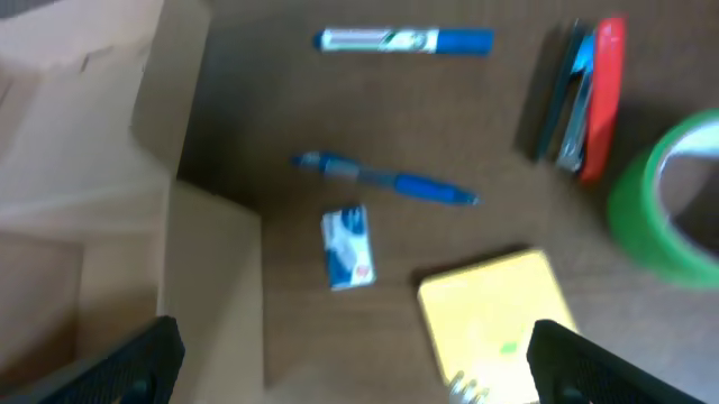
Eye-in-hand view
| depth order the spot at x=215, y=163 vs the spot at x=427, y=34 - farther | spot at x=215, y=163 |
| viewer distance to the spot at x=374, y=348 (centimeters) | 25 |
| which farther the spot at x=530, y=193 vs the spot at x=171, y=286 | spot at x=530, y=193 |
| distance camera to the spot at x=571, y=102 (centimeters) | 24 |
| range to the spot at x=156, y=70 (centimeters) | 21 |
